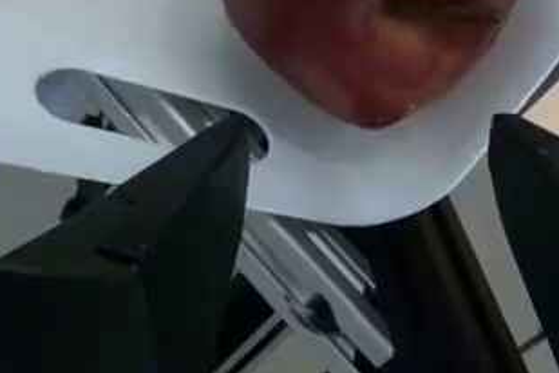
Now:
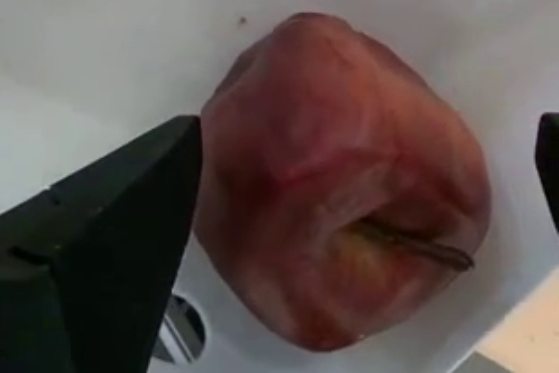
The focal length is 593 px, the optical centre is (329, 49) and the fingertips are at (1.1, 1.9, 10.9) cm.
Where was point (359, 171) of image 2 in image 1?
out of view
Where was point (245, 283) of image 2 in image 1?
[294, 71]
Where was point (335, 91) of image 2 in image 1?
out of view
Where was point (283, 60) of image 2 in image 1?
out of view
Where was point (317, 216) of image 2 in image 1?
out of view
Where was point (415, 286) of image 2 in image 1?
[456, 54]
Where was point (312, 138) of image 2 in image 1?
out of view
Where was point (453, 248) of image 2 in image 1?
[487, 7]
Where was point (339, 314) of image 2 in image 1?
[387, 90]
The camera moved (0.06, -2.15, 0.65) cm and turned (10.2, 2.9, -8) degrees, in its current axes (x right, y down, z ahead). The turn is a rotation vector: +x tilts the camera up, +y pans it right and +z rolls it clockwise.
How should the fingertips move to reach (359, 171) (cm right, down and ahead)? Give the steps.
Match in image 1: out of view, so can't triangulate
Depth ≈ 11.2 cm
Right of the camera = (x - centre x) × depth / focal length = (359 - 329) × 11.2 / 593 = 0.6 cm
Down from the camera = (y - centre y) × depth / focal length = (171 - 49) × 11.2 / 593 = 2.3 cm
Offset = (right, down, depth) - fingertips = (0.6, 2.3, 11.2) - (1.1, 1.9, 10.9) = (-0.5, 0.4, 0.3) cm
Between the fingers? yes
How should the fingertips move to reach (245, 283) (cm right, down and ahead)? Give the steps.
Match in image 1: (294, 71)
Lens distortion: small
Without the rotation = (294, 71) rotated by (-10.2, -2.9, 8) degrees = (252, 171)
Disparity in y = 171 - 283 = -112 px
Pixels from centre = 171 - 49 = 122 px
Depth = (focal length × move down - pixels from centre × move ahead) / disparity = (593 × (-2.15) - 122 × 0.65) / (-112) = (-1274.95 - 79.3) / (-112) = -1354.25 / (-112) = 12.1 cm
Right of the camera = (x - centre x) × depth / focal length = (245 - 329) × 12.1 / 593 = -1.7 cm
Down from the camera = (y - centre y) × depth / focal length = (283 - 49) × 12.1 / 593 = 4.8 cm
Offset = (right, down, depth) - fingertips = (-1.7, 4.8, 12.1) - (1.1, 1.9, 10.9) = (-2.8, 2.9, 1.2) cm
Between the fingers? no
